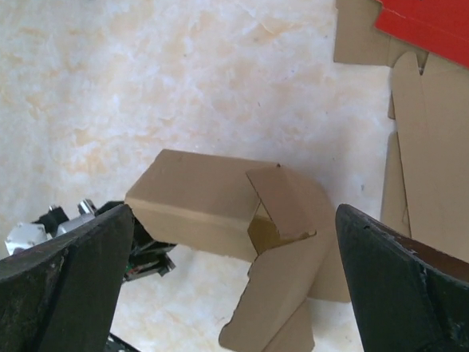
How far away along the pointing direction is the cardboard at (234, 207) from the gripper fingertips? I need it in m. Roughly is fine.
0.03 m
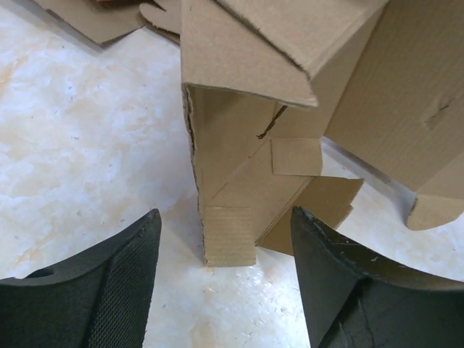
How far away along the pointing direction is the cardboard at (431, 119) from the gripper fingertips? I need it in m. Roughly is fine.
0.08 m
